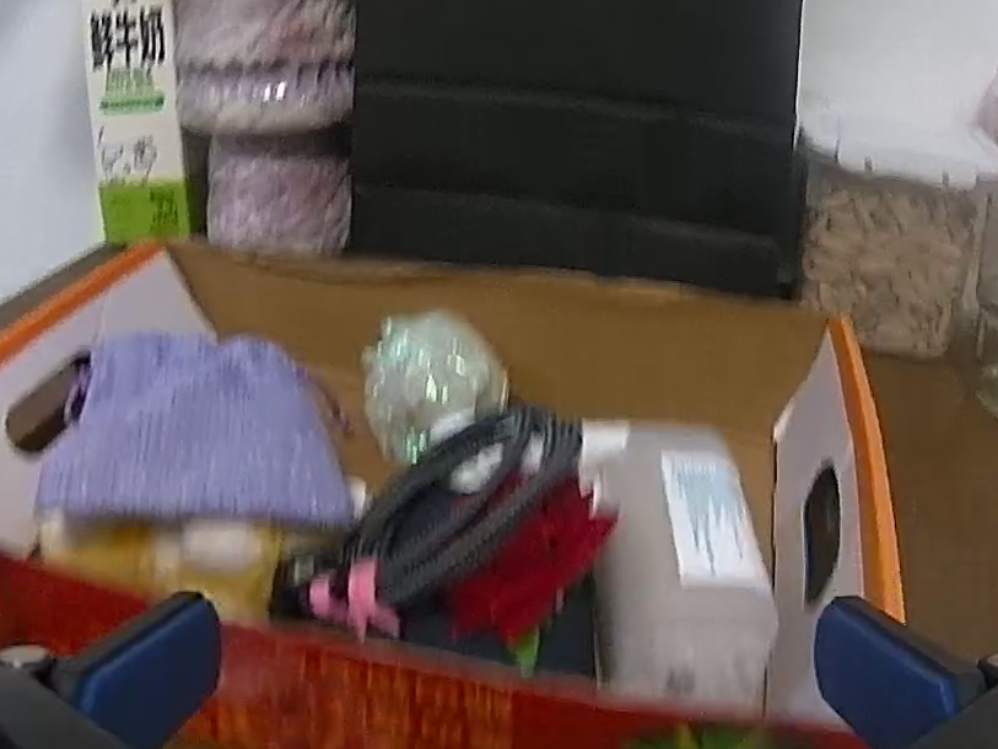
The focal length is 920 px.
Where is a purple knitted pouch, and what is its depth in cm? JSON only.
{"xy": [201, 440], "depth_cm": 29.9}
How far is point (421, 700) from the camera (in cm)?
20.7
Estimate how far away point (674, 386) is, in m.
0.409
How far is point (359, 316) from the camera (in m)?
0.429
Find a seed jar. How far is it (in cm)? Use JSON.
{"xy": [883, 249], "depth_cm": 47.6}
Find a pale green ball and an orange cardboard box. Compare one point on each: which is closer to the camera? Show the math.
Pale green ball: at (429, 378), depth ~ 37.2 cm
Orange cardboard box: at (398, 716), depth ~ 21.3 cm
Comparison: 21.3 < 37.2
Closer: orange cardboard box
